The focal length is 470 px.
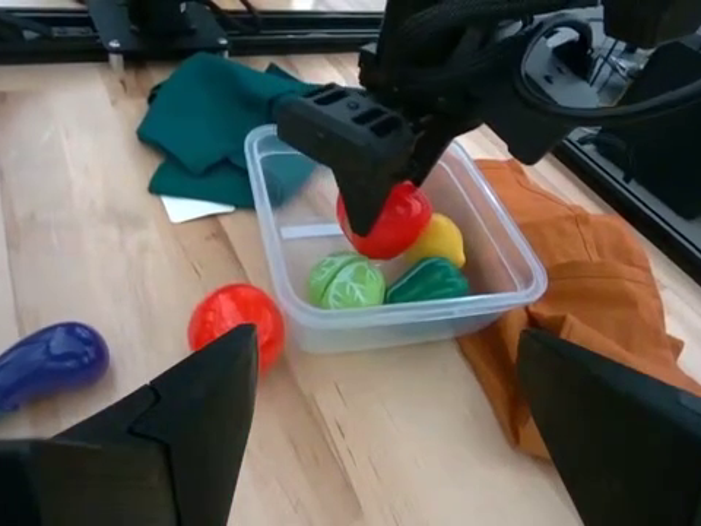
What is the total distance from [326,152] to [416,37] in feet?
0.24

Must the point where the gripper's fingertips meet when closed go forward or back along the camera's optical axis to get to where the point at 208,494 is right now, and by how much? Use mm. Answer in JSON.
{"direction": "back", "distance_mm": 34}

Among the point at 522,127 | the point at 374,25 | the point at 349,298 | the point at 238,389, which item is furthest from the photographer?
the point at 374,25

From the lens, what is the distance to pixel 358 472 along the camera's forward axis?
0.26m

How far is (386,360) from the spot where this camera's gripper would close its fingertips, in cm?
20.7

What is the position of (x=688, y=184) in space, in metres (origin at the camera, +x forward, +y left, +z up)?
(2.156, -1.515, 0.350)

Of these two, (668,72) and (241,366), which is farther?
(668,72)

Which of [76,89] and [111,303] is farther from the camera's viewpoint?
[76,89]

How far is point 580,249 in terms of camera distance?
408 millimetres

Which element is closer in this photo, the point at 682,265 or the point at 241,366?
the point at 241,366

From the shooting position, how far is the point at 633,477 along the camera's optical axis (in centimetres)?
7.5

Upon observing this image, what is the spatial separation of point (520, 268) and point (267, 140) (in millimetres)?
190

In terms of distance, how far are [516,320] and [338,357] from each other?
0.395 feet

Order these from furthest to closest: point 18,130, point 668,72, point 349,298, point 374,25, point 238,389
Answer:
point 668,72 → point 374,25 → point 18,130 → point 349,298 → point 238,389

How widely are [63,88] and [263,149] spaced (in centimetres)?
23.1

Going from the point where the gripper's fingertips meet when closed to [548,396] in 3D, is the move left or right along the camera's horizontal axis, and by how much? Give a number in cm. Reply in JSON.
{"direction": "right", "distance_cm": 3.2}

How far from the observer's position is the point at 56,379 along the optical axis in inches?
9.25

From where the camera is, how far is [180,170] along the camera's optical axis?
1.246 ft

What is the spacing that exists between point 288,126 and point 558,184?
38.5 cm

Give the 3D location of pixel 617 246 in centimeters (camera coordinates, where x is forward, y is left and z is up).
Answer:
(44.0, -24.4, 1.5)

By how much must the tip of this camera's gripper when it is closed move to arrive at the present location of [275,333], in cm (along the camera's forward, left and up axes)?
(15.8, 5.1, -2.0)

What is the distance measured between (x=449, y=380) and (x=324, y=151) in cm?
18.0

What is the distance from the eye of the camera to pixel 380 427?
280 millimetres

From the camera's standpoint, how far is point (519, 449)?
0.29 metres

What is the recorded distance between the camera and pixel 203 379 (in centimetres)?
7.7

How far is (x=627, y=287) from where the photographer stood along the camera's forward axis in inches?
13.41

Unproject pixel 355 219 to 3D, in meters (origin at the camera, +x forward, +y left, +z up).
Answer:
(0.292, -0.003, 0.026)
